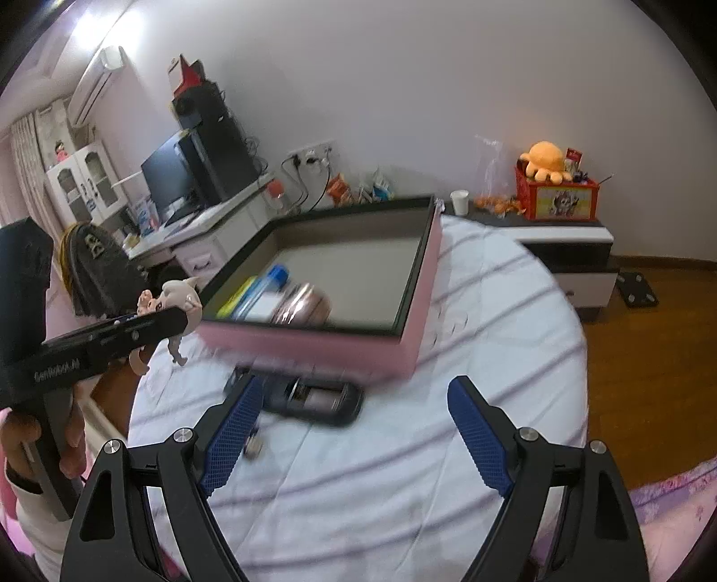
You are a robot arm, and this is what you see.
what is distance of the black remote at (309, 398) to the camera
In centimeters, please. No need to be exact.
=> I'd estimate 22 cm.
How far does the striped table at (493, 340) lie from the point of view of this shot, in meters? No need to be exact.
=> The camera is 0.21 m from the striped table at (493, 340).
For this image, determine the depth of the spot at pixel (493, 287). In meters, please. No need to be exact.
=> Maybe 0.26 m.
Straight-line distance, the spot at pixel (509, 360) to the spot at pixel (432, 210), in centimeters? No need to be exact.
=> Around 20 cm.
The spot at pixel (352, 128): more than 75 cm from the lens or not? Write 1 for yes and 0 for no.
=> 1
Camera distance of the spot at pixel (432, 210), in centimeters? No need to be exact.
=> The camera is 31 cm from the spot at pixel (432, 210).
